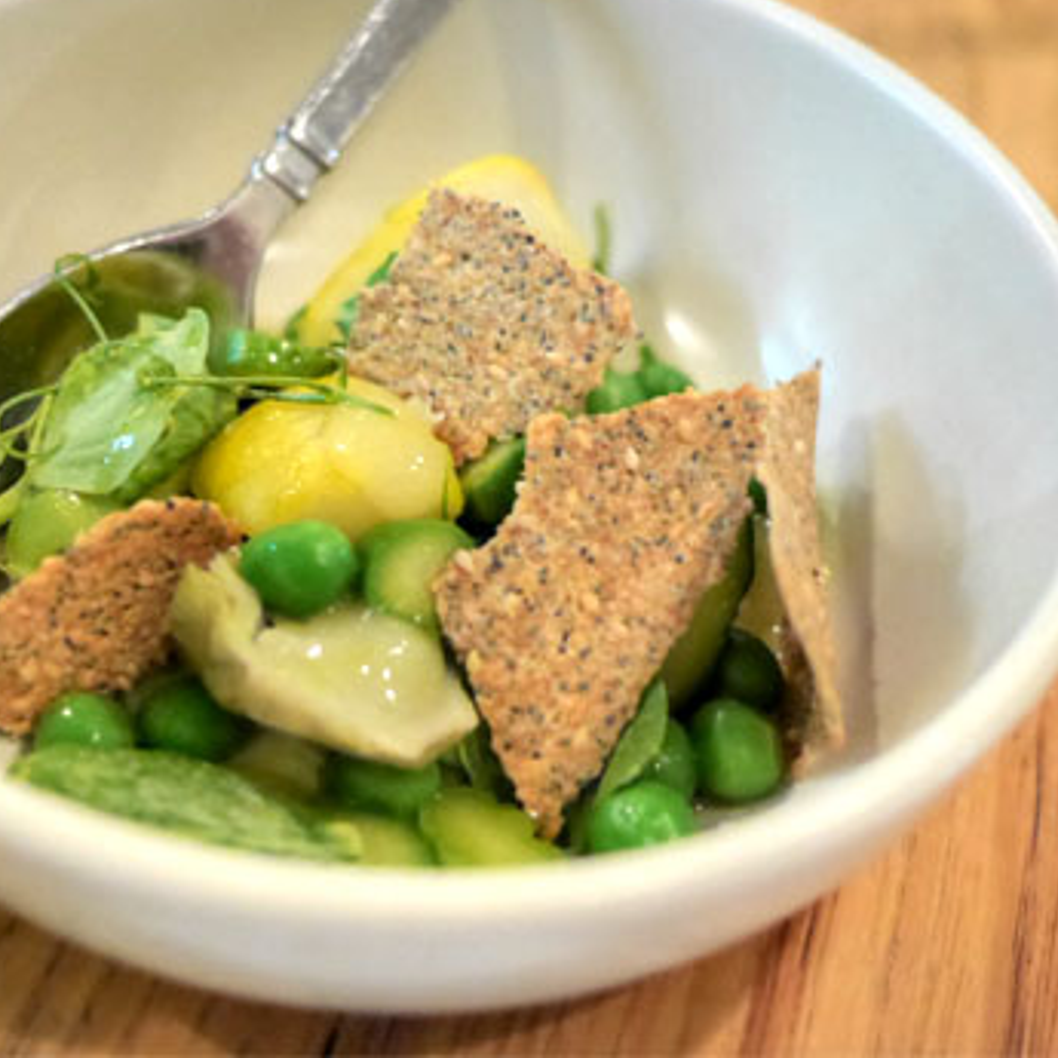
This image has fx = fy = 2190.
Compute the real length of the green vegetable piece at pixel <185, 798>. 3.5cm.
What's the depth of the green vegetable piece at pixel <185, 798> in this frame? 22.1cm.
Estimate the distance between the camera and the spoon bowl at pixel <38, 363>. 27.6cm.
